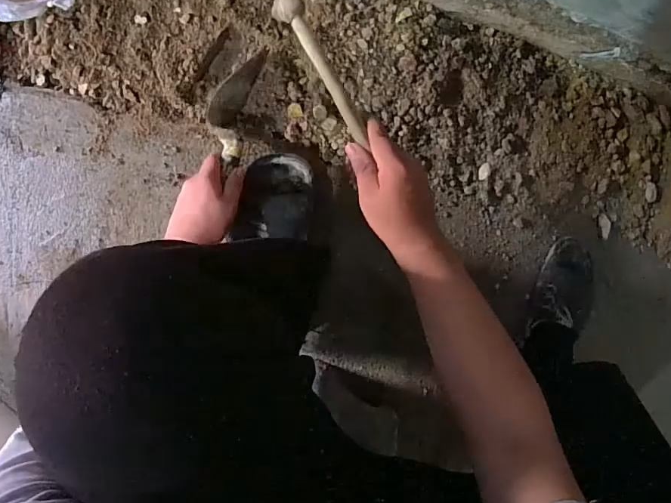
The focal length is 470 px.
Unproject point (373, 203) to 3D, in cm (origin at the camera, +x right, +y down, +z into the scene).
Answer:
(4.1, -5.0, 49.5)

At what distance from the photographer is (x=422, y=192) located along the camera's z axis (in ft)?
1.61

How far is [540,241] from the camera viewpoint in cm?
74.5

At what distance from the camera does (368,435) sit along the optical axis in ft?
2.33

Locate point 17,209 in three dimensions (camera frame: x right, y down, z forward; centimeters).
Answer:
(-53.1, -6.2, 65.4)

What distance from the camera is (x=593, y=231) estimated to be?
759mm

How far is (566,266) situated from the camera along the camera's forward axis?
29.46 inches

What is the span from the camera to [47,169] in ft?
2.11

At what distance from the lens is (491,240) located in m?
0.74

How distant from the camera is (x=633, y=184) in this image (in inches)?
29.17

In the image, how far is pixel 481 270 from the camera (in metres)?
0.74

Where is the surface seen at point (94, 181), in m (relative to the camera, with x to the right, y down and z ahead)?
(-0.374, -0.106, 0.655)
